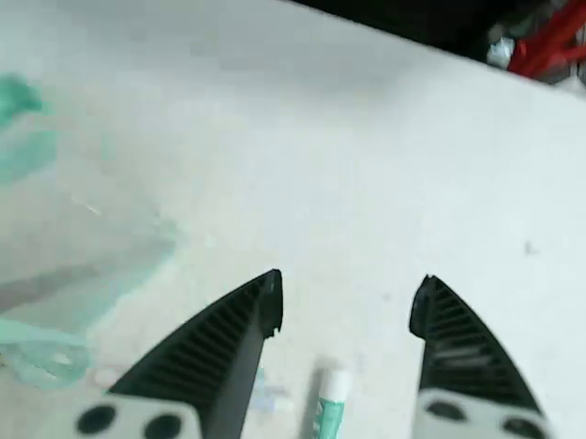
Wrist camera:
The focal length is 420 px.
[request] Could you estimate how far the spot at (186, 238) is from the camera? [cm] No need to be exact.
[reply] Approx. 33 centimeters.
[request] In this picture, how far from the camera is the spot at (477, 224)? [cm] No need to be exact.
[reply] Approx. 35 centimeters.
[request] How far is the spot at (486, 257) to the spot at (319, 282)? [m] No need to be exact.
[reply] Approx. 0.14 meters.
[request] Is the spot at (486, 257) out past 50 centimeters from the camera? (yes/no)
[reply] No.
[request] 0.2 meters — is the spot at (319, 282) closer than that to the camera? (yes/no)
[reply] No.
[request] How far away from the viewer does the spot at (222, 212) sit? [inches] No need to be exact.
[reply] Approx. 13 inches.
